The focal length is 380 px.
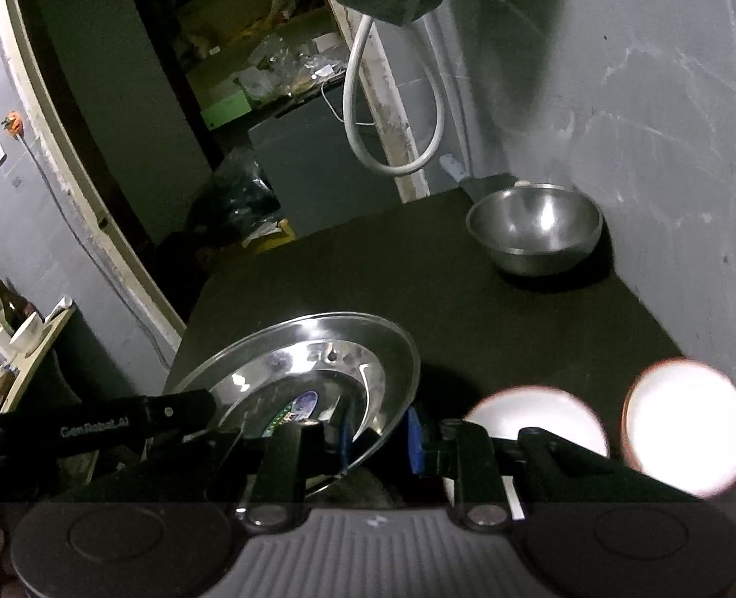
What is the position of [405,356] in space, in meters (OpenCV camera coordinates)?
(0.017, 0.026, 0.169)

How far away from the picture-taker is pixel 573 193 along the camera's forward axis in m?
0.307

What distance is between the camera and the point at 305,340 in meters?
0.216

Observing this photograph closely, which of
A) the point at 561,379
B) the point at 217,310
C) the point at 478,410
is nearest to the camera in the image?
the point at 478,410

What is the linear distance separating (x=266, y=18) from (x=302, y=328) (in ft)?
6.330

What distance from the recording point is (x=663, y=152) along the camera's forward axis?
17.2 cm

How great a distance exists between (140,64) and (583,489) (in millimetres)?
2159

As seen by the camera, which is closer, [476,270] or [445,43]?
[476,270]

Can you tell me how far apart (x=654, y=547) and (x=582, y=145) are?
0.331 metres

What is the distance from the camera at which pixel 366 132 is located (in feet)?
3.372

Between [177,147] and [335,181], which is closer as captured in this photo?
[335,181]

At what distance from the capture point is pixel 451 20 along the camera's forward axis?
0.431 m

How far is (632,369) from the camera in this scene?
0.694ft

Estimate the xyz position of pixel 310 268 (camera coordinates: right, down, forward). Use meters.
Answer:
(-0.072, -0.038, 0.463)

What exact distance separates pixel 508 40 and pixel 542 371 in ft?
1.117

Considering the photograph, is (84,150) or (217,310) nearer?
(217,310)

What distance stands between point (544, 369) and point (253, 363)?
19.7 centimetres

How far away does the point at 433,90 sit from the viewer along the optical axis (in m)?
0.560

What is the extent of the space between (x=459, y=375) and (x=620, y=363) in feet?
0.400

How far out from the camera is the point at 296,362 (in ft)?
0.695

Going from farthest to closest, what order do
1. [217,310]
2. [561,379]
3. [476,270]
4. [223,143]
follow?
[223,143], [217,310], [476,270], [561,379]

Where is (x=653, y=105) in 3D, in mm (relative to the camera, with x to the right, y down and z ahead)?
(179, -126, 161)

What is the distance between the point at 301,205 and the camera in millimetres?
1158
